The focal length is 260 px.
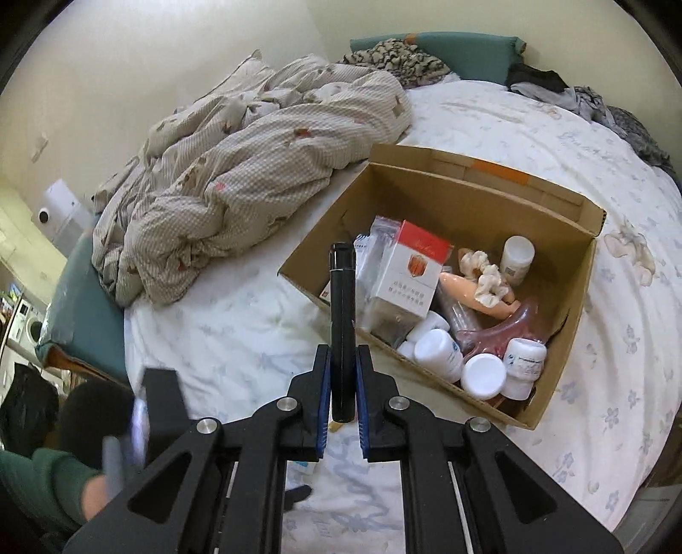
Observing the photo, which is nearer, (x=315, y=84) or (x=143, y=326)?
(x=143, y=326)

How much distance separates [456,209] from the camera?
0.904 ft

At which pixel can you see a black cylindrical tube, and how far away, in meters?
(342, 307), 0.106 meters

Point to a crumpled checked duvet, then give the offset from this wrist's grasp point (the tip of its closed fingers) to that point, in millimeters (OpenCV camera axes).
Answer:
(256,162), offset (-139, -230, 242)

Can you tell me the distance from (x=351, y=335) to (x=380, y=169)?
0.854 feet

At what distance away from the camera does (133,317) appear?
0.492m

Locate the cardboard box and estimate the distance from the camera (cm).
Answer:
(555,374), 14.0 cm

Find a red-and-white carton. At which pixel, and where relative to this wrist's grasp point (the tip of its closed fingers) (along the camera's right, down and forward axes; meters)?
(409, 273), offset (0.065, -0.047, 0.125)

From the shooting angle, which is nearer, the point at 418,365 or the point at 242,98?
the point at 418,365

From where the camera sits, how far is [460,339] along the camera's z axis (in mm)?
236

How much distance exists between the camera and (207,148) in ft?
1.544

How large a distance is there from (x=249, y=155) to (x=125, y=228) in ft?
1.572

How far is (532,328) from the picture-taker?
0.212 metres

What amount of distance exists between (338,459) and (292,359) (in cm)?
13.6

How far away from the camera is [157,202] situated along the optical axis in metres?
0.387

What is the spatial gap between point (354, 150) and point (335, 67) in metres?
0.501

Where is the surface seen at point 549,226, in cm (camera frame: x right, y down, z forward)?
(20.0, -5.6, 19.3)

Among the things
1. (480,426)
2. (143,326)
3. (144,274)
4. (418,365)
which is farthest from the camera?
(143,326)

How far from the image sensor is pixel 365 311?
10.60 inches

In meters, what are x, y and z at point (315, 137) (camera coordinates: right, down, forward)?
(-0.047, -0.251, 0.399)

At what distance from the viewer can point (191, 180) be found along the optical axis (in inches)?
15.74
